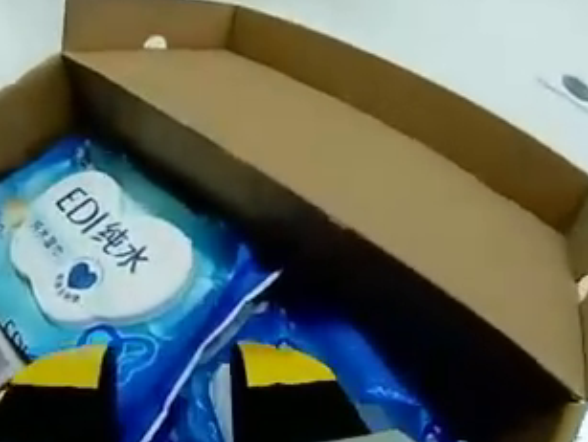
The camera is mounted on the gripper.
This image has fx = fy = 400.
In the real scene, the surface at column 156, row 284 and the surface at column 146, row 155 are separated by 7.1 centimeters, point to point.
The scene depth at the surface at column 414, row 96 is 24.3 centimeters.
In the comparison between the surface at column 62, row 345 and the surface at column 255, row 43, the closer to the camera is the surface at column 62, row 345.
